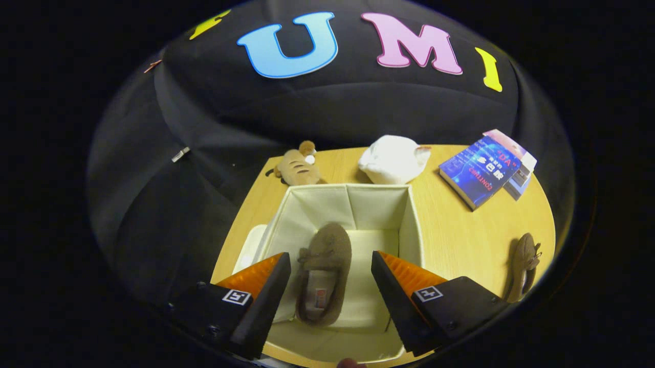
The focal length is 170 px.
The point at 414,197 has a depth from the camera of 0.383m.
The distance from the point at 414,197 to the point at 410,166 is 0.093m.
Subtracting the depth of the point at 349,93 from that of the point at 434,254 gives -0.181m.
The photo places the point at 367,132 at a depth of 0.577m.
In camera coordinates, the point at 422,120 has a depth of 0.510m.
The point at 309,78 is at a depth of 0.417m.
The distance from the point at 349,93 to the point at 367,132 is 0.182m.
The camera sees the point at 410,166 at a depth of 0.347m.
